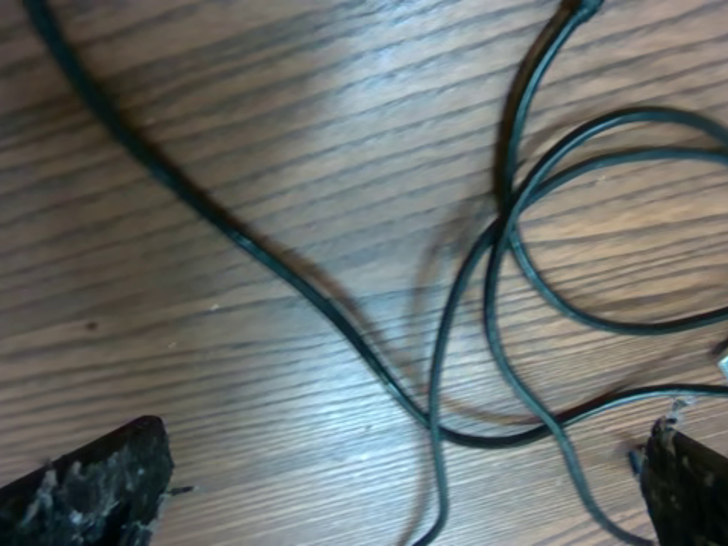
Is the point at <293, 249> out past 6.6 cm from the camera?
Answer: yes
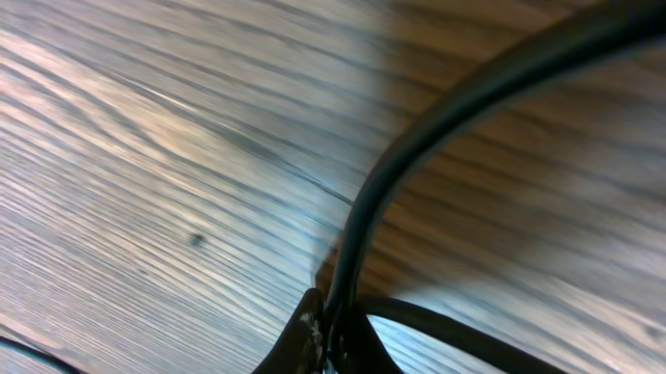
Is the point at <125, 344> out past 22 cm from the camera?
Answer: no
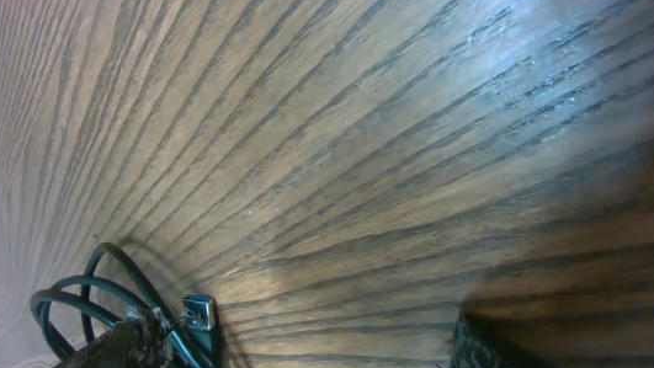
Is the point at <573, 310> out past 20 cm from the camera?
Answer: no
